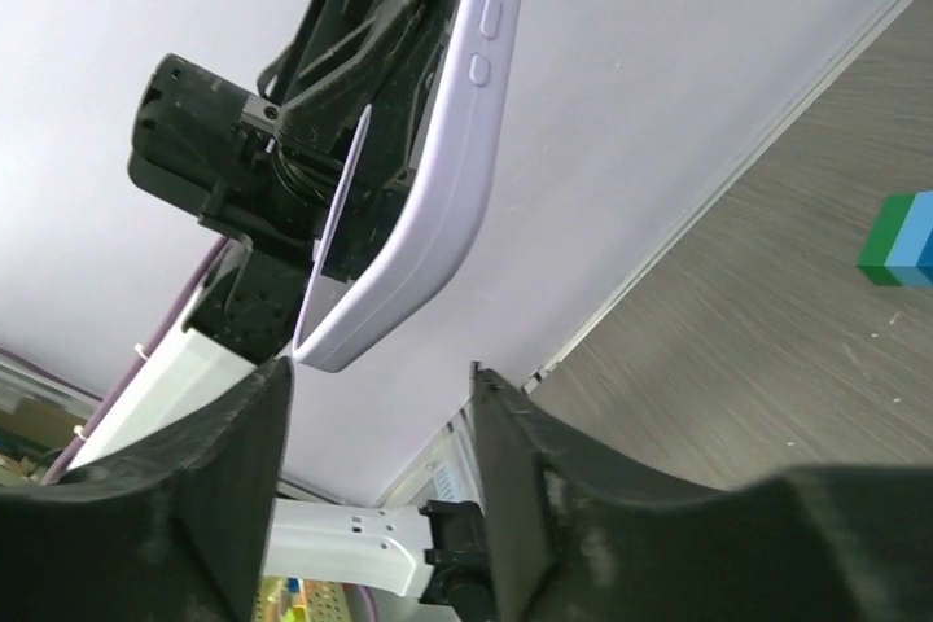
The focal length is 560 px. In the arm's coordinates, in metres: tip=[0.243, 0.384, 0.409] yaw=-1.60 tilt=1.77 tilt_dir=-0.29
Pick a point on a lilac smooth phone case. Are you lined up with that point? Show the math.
Lilac smooth phone case: pixel (446, 195)
Spot straight below the gripper: below the image
Gap right in the image ≈ 0.056 m
Gap up in the image ≈ -0.031 m, ignoring height (the point only appears above the landing spot because of the viewpoint)
Image right, in the arm's axes = (cos(yaw), sin(yaw)) = (cos(-1.60), sin(-1.60)) = (-0.029, -1.000)
Image up, in the arm's axes = (-sin(yaw), cos(yaw)) = (1.000, -0.029)
Move = gap right × image right + gap up × image up = 0.056 × (-0.029, -1.000) + (-0.031) × (1.000, -0.029) = (-0.033, -0.055) m
Goal = tip + move = (0.243, 0.384) + (-0.033, -0.055) = (0.210, 0.329) m
Length of the move = √((-0.033)² + (-0.055)²) = 0.064 m
Lined up (within 0.02 m)? 0.064 ≥ 0.02, so no
